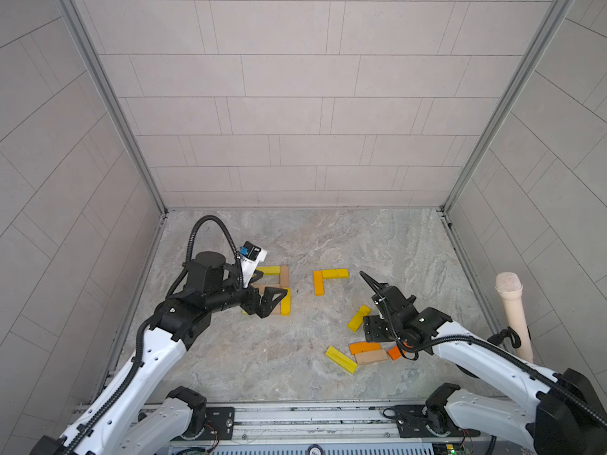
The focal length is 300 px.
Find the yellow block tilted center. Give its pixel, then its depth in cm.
(351, 366), 81.8 cm
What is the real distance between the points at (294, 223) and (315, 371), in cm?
55.4
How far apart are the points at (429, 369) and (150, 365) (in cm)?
72.8
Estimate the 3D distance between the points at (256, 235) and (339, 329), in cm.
46.1
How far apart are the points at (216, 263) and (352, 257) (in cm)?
63.6
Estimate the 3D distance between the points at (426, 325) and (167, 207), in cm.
106.6
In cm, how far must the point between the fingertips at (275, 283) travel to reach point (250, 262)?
12.2
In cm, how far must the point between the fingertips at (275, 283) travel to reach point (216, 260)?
20.1
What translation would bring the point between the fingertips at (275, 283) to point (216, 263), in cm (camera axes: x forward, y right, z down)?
-16.8, -9.9, -6.5
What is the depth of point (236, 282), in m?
0.636
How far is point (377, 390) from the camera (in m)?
0.800
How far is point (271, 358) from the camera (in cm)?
85.0
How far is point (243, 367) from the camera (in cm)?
83.8
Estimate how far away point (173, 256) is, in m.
1.077
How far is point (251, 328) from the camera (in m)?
0.905
